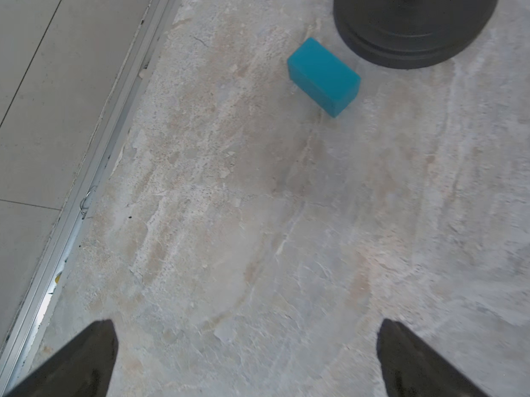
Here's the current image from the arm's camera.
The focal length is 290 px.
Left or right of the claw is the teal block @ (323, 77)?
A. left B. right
B. right
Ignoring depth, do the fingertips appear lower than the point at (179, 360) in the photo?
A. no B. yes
A. no
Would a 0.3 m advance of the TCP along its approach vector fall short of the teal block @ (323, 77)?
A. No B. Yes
A. No
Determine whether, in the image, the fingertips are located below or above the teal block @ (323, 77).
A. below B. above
A. below
